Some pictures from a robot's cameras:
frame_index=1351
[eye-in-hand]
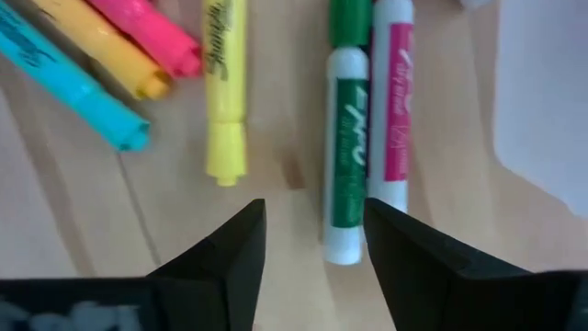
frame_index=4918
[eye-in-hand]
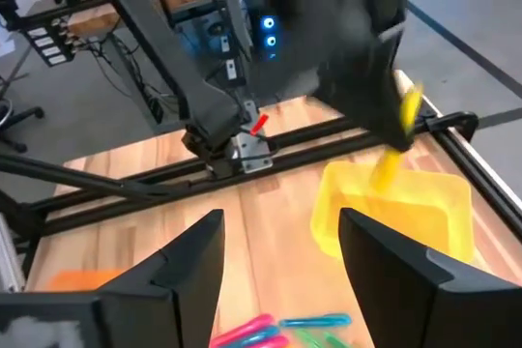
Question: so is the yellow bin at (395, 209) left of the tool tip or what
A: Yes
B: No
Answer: B

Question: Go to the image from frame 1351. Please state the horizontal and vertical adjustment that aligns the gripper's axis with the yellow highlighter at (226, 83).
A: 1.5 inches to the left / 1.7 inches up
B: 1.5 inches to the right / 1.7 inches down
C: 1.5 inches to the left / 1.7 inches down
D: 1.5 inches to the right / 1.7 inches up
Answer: A

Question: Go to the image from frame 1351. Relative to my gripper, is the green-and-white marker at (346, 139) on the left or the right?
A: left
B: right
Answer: B

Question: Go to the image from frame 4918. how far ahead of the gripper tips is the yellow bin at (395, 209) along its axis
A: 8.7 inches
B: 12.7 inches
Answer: B

